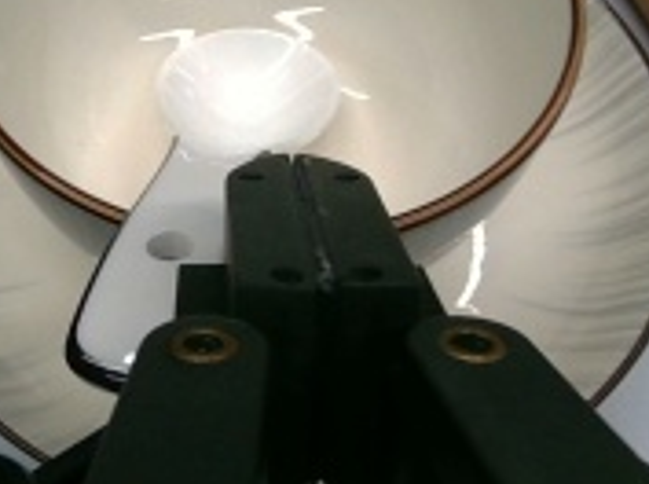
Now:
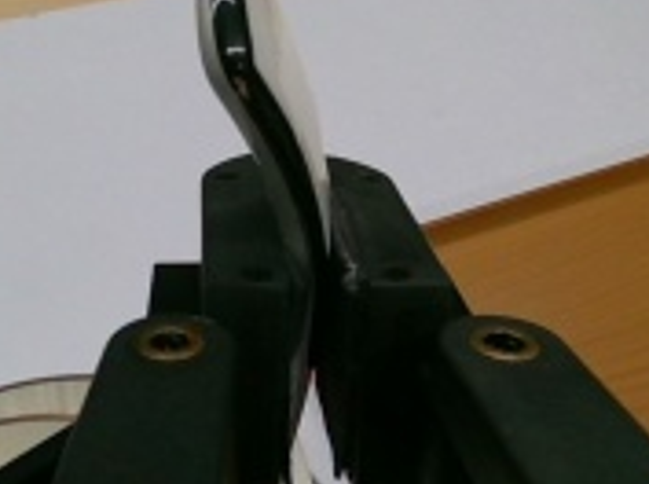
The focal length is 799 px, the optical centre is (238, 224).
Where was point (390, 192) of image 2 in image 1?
on the gripper
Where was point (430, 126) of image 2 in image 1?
out of view
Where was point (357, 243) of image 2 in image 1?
on the gripper
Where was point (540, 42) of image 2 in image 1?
out of view
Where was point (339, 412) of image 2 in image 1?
on the gripper
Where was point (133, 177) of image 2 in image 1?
out of view
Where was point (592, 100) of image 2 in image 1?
out of view
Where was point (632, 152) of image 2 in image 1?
out of view
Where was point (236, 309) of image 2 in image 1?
on the gripper
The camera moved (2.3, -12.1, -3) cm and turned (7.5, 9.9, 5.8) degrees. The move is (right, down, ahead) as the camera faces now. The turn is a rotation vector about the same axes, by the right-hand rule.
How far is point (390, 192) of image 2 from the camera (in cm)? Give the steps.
Same point in image 1: it moves with the camera, so can't triangulate
Depth by eye ≈ 10.5 cm
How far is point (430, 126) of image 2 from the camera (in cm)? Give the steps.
Same point in image 1: out of view, so can't triangulate
Depth by eye ≈ 39.0 cm
